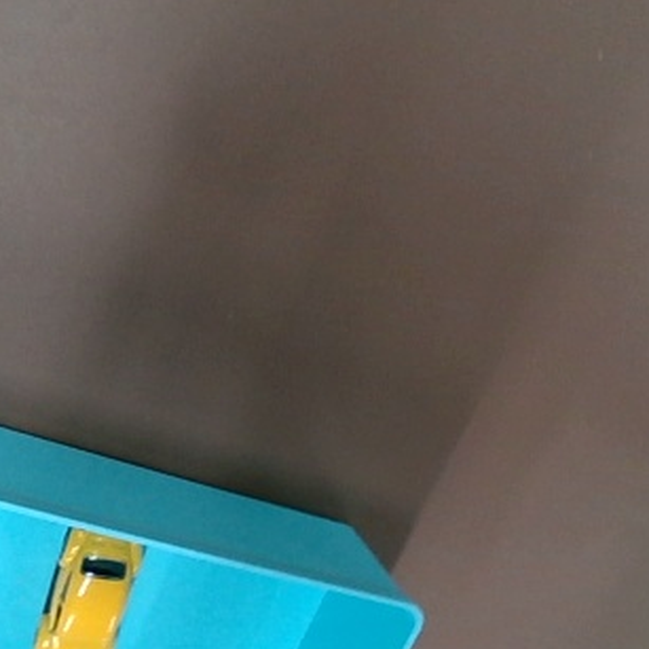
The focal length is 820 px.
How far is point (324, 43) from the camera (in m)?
0.439
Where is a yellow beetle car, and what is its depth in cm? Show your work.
Position in the image: (98, 565)
Endpoints: (50, 592), (123, 615)
Size in pixels = √((123 - 50)² + (615 - 592)²) = 77 px
Physical size ≈ 4.5 cm
Depth = focal length × physical size / size in pixels = 820 × 4.5 / 77 = 47.9 cm
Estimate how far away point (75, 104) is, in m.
0.417
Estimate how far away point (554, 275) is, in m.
0.525
